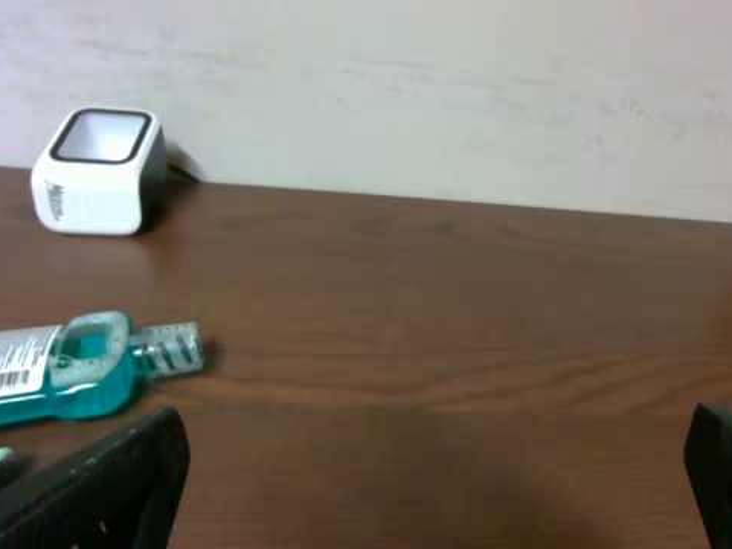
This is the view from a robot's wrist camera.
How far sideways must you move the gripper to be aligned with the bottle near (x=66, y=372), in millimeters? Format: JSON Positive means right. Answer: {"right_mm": -195}
